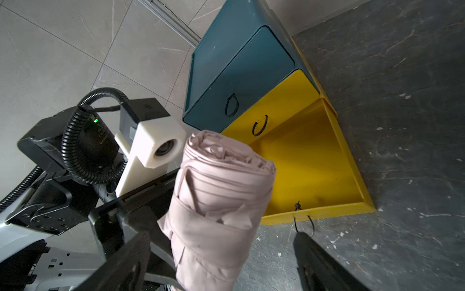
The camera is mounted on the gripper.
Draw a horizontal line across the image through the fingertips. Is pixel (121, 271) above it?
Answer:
No.
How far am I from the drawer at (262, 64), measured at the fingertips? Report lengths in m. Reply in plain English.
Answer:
Distance is 0.200m.
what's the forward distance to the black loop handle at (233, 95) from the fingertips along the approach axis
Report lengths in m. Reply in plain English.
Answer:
Around 0.196m forward.
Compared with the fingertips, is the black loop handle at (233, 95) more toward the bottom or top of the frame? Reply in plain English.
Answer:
The black loop handle at (233, 95) is nearer the top of the frame than the fingertips.
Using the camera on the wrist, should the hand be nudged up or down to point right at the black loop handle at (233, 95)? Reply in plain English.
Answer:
Needs to go up.
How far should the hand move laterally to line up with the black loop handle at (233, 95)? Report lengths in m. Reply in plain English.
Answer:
About 0.012m to the right, I think.
